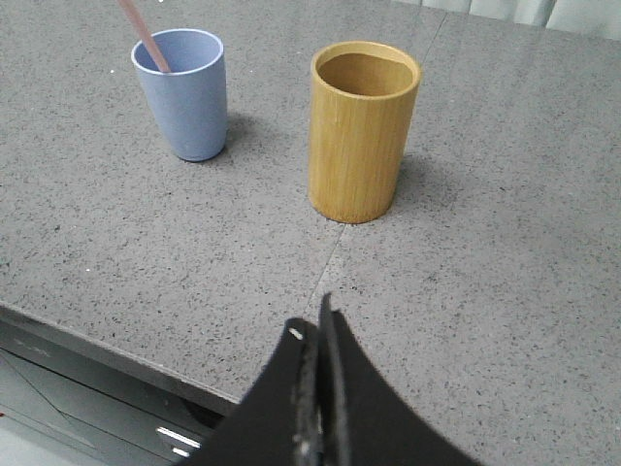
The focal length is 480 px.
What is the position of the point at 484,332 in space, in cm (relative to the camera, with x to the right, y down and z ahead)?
(13.1, 8.2, 35.6)

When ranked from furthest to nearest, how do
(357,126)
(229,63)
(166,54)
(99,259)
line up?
(229,63)
(166,54)
(99,259)
(357,126)

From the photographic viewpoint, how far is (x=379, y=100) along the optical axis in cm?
33.2

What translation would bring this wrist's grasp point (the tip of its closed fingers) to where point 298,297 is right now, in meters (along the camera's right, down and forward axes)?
(-0.010, 0.028, 0.258)

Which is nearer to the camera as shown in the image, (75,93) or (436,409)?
(436,409)

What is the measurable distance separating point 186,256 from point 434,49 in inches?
17.50

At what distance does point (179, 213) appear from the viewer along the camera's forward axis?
1.423 feet

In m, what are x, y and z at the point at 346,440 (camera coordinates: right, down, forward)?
(0.005, 0.030, 0.067)

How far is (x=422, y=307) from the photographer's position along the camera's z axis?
1.216ft

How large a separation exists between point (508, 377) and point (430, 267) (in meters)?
0.101

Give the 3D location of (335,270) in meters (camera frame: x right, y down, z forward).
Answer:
(0.023, 0.040, 0.393)

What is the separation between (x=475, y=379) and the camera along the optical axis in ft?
1.090

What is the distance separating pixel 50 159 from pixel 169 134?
5.11 inches

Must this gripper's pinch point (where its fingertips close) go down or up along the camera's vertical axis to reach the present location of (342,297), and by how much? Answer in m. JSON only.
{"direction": "down", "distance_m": 0.028}

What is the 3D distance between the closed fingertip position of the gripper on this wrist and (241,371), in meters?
0.234

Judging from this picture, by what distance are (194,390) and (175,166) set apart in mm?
229

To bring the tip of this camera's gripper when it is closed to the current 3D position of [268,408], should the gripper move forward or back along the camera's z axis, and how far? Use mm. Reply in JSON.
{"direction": "back", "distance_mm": 41}

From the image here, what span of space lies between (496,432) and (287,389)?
0.280 meters

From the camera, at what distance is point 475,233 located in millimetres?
422

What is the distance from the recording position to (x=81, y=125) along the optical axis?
0.518 metres

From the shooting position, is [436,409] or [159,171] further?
[159,171]

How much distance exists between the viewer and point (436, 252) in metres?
0.406

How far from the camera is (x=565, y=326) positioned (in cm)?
36.1

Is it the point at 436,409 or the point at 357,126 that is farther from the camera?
the point at 357,126

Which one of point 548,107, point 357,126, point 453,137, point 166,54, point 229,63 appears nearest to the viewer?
point 357,126

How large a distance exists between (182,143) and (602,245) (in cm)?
38.7

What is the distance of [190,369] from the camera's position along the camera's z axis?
334mm
